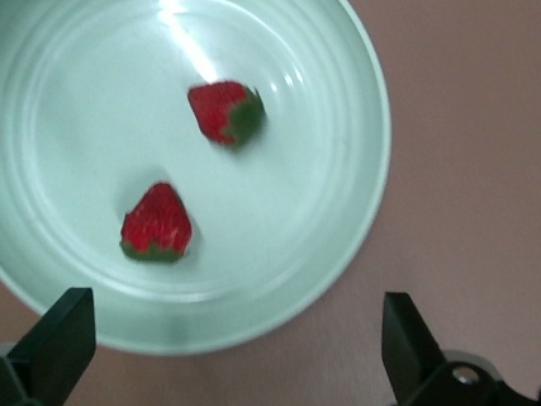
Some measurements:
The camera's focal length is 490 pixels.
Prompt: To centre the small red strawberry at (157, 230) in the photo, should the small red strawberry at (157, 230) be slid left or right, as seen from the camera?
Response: Right

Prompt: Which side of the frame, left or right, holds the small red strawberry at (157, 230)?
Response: Left

